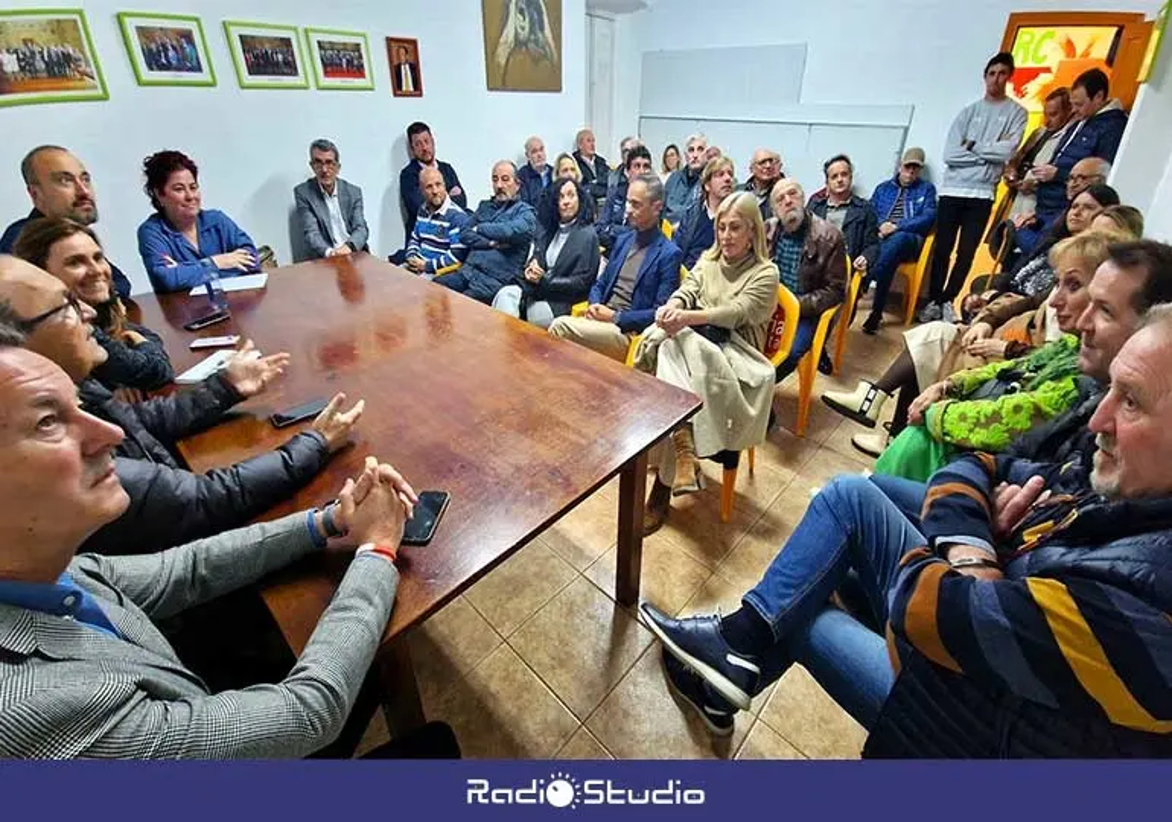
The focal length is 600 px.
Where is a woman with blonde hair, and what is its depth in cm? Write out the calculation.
Pixel: (714, 350)
Opposite edges: (653, 530), (748, 192)
Apparent size = sqrt((748 - 653)^2 + (530 - 192)^2) = 351 px
Real size ≈ 119.6 cm
Distance = focal length * real size / apparent size = 600 * 119.6 / 351 = 204.4 cm
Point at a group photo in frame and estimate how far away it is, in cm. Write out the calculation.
Pixel: (166, 49)
Opposite edges: (117, 17), (215, 76)
Apparent size = sqrt((215 - 117)^2 + (76 - 17)^2) = 114 px
Real size ≈ 55.2 cm
Distance = focal length * real size / apparent size = 600 * 55.2 / 114 = 290.5 cm
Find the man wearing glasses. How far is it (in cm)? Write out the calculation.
Pixel: (329, 207)
Opposite edges: (318, 140), (338, 254)
Apparent size = sqrt((338 - 318)^2 + (254 - 140)^2) = 116 px
Real size ≈ 68.3 cm
Distance = focal length * real size / apparent size = 600 * 68.3 / 116 = 353.3 cm
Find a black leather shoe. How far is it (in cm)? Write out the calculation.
Pixel: (707, 653)
Opposite edges: (643, 603), (754, 691)
Apparent size = sqrt((754 - 643)^2 + (691 - 603)^2) = 142 px
Real size ≈ 32.2 cm
Distance = focal length * real size / apparent size = 600 * 32.2 / 142 = 136.1 cm
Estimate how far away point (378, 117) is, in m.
3.802
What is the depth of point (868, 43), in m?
4.456
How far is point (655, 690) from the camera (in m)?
1.581
